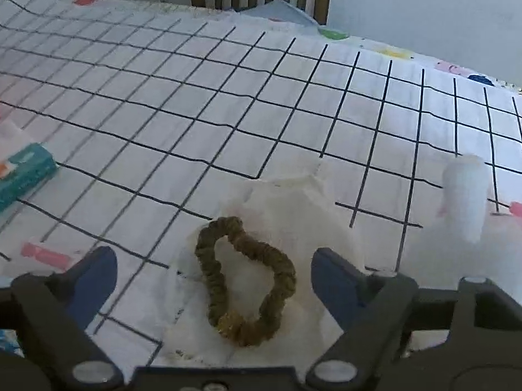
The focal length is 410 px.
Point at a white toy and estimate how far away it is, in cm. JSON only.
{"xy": [510, 249], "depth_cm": 14.7}
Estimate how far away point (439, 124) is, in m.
0.342
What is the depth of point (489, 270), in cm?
14.7
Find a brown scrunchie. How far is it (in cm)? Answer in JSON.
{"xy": [232, 326], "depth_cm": 20.6}
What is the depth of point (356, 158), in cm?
31.6
